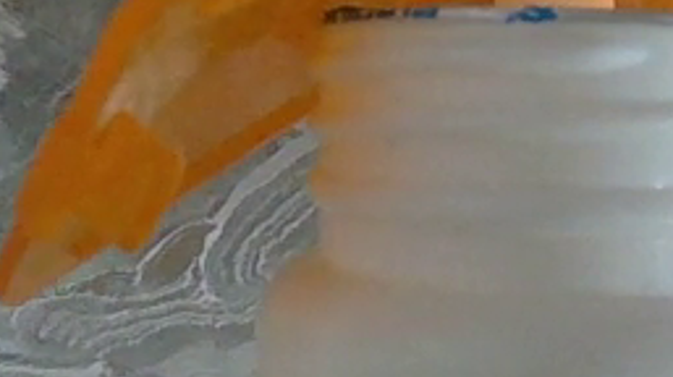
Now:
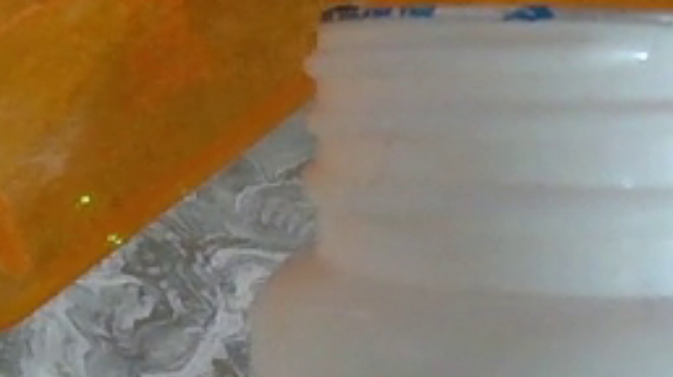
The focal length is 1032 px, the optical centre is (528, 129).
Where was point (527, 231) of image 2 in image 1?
moved
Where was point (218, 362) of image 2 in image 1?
out of view
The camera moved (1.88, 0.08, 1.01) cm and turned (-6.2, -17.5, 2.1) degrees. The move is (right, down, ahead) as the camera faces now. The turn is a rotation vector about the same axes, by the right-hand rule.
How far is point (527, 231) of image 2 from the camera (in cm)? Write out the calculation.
Match in image 1: it moved, so can't triangulate
Depth by eye ≈ 6.3 cm
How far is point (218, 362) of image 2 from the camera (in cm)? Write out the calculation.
Match in image 1: out of view, so can't triangulate
Depth by eye ≈ 19.6 cm
